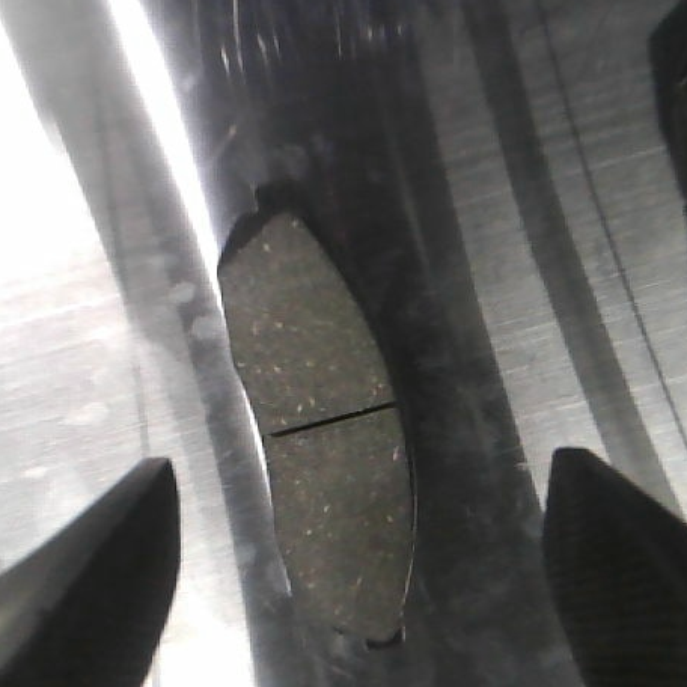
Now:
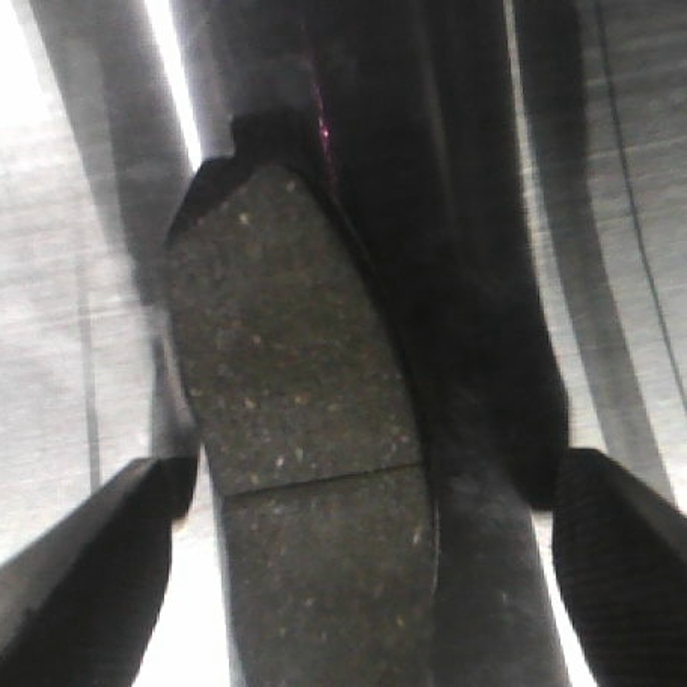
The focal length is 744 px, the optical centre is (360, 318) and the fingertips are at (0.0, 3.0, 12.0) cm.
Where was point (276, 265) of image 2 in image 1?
[288, 275]
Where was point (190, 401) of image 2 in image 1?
[238, 370]
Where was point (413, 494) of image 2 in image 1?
[390, 424]
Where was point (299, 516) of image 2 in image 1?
[314, 445]
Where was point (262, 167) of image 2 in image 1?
[276, 215]
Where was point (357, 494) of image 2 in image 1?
[352, 427]
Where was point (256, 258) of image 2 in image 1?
[276, 271]
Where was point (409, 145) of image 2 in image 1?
[370, 196]
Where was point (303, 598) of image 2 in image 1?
[321, 506]
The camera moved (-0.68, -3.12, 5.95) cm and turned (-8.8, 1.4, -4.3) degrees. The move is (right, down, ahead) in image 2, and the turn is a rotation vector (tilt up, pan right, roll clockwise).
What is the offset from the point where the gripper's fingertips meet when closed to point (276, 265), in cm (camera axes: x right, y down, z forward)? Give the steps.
Match in image 1: (288, 275)
Lens distortion: small
Without the rotation = (288, 275) rotated by (8.8, -1.4, 4.3) degrees = (276, 152)
Shift in y = 152 - 265 = -113 px
Pixels from centre = 152 - 318 = -166 px
Depth = (focal length * move down - pixels from centre * move ahead) / shift = (744 * (-3.12) - (-166) * 5.95) / (-113) = (-2321.28 - (-987.7)) / (-113) = -1333.58 / (-113) = 11.8 cm
Right of the camera = (x - centre x) * depth / focal length = (276 - 360) * 11.8 / 744 = -1.3 cm
Down from the camera = (y - centre y) * depth / focal length = (265 - 318) * 11.8 / 744 = -0.8 cm
From the fingertips = (right, down, depth) - fingertips = (-1.3, -0.8, 11.8) - (0.0, 3.0, 12.0) = (-1.3, -3.8, -0.2) cm
Would the fingertips close on that exact spot? no
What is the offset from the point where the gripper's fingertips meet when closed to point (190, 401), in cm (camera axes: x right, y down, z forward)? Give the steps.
Match in image 1: (238, 370)
Lens distortion: small
Without the rotation = (238, 370) rotated by (8.8, -1.4, 4.3) degrees = (220, 246)
Shift in y = 246 - 401 = -155 px
Pixels from centre = 246 - 318 = -72 px
Depth = (focal length * move down - pixels from centre * move ahead) / shift = (744 * (-3.12) - (-72) * 5.95) / (-155) = (-2321.28 - (-428.4)) / (-155) = -1892.88 / (-155) = 12.2 cm
Right of the camera = (x - centre x) * depth / focal length = (190 - 360) * 12.2 / 744 = -2.8 cm
Down from the camera = (y - centre y) * depth / focal length = (401 - 318) * 12.2 / 744 = 1.4 cm
From the fingertips = (right, down, depth) - fingertips = (-2.8, 1.4, 12.2) - (0.0, 3.0, 12.0) = (-2.8, -1.6, 0.2) cm
Would the fingertips close on that exact spot? maybe
